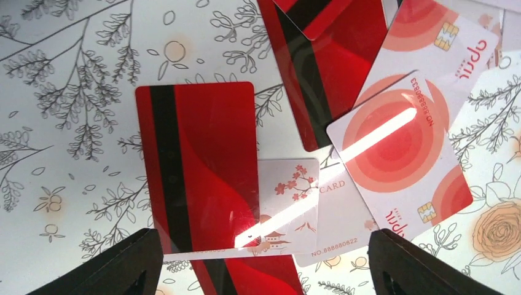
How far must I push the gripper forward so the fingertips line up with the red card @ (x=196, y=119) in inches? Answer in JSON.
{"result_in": 1.8}

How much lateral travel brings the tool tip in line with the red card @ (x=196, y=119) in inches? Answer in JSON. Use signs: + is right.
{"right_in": -1.3}

